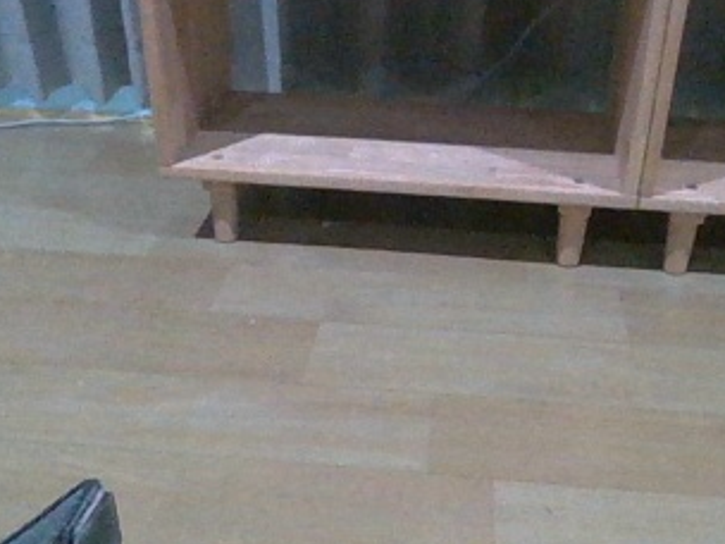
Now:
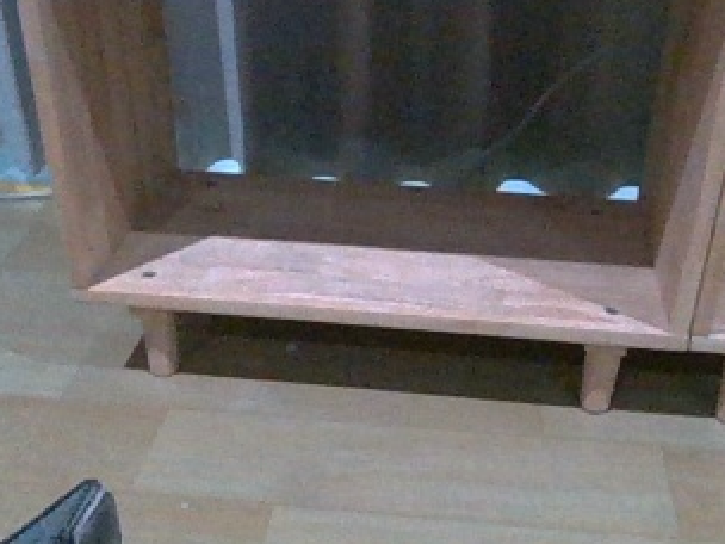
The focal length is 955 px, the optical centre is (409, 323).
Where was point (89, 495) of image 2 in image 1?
on the gripper
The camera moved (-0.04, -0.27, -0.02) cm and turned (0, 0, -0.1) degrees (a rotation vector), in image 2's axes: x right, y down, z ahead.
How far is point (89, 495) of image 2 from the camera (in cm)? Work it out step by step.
Match in image 1: it moves with the camera, so can't triangulate
Depth by eye: about 9.4 cm
